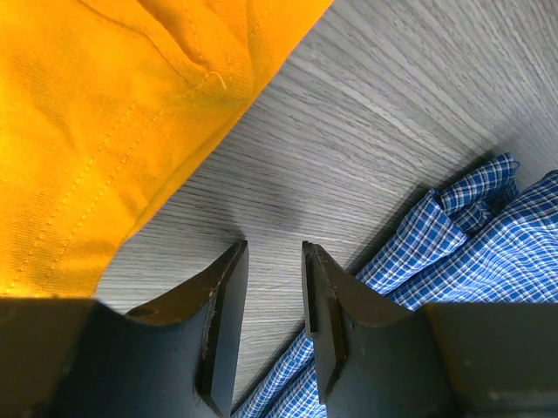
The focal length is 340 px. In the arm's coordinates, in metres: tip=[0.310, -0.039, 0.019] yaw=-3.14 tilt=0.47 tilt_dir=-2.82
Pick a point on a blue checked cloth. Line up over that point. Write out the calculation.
Blue checked cloth: at (477, 241)
Going straight down, the gripper lands at: (267, 238)
Offset right in the picture ≈ 0.101 m
Offset up in the picture ≈ -0.013 m
Picture right, in the arm's axes = (cos(yaw), sin(yaw)) = (cos(-3.14), sin(-3.14)) = (-1.000, -0.002)
Picture up, in the arm's axes = (-sin(yaw), cos(yaw)) = (0.002, -1.000)
Move = offset right × picture right + offset up × picture up = 0.101 × (-1.000, -0.002) + (-0.013) × (0.002, -1.000) = (-0.101, 0.013) m
Target = tip + move = (0.310, -0.039) + (-0.101, 0.013) = (0.209, -0.026) m
Distance to move = √((-0.101)² + 0.013²) = 0.102 m
Lined up to begin with (within 0.02 m)? 0.102 ≥ 0.02, so no
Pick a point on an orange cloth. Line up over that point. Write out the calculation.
Orange cloth: at (123, 91)
Going straight down, the gripper lands at: (267, 238)
Offset right in the picture ≈ -0.041 m
Offset up in the picture ≈ 0.080 m
Picture right, in the arm's axes = (cos(yaw), sin(yaw)) = (cos(-3.14), sin(-3.14)) = (-1.000, -0.002)
Picture up, in the arm's axes = (-sin(yaw), cos(yaw)) = (0.002, -1.000)
Move = offset right × picture right + offset up × picture up = -0.041 × (-1.000, -0.002) + 0.080 × (0.002, -1.000) = (0.041, -0.080) m
Target = tip + move = (0.310, -0.039) + (0.041, -0.080) = (0.351, -0.119) m
Distance to move = √(0.041² + (-0.080)²) = 0.090 m
Lined up to begin with (within 0.02 m)? 0.090 ≥ 0.02, so no
